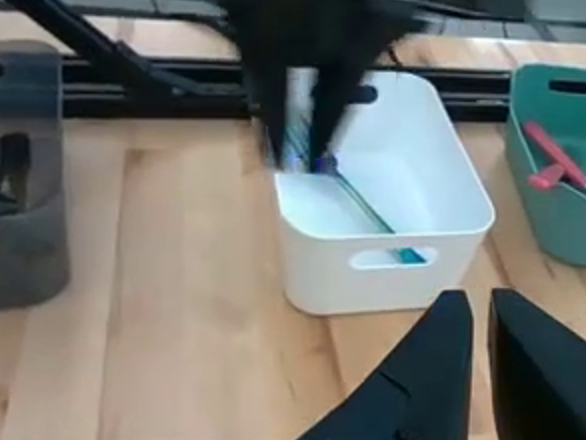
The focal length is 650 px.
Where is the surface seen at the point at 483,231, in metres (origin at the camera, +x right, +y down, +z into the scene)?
(0.121, 0.007, 0.399)

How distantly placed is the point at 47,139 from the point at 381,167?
10.32 inches

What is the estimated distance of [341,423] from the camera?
0.063m

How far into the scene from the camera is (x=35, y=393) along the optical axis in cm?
39.9

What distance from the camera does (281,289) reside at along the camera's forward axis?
1.523 feet

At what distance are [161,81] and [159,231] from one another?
152 mm

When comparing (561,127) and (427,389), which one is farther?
(561,127)

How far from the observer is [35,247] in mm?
408

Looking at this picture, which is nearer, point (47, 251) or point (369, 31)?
point (369, 31)

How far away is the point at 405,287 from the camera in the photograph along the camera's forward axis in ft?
1.410

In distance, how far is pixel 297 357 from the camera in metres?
0.423

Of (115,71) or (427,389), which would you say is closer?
(427,389)

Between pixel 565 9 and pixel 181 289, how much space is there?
9.987 feet

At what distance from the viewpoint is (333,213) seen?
0.510m

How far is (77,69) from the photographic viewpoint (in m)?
0.607

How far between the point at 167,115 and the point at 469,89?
30.4cm

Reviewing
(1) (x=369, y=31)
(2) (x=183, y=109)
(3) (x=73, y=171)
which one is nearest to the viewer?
(1) (x=369, y=31)

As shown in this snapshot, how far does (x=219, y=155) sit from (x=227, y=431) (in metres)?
0.255

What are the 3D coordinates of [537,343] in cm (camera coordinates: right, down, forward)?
(3.1, 1.6, 7.9)

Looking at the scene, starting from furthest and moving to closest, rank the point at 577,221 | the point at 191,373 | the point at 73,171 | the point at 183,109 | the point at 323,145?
the point at 183,109
the point at 73,171
the point at 577,221
the point at 191,373
the point at 323,145

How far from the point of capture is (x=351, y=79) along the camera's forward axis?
26.3 centimetres

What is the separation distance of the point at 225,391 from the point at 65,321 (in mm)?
112

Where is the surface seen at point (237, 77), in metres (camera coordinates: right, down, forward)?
(-0.050, -0.136, 0.634)
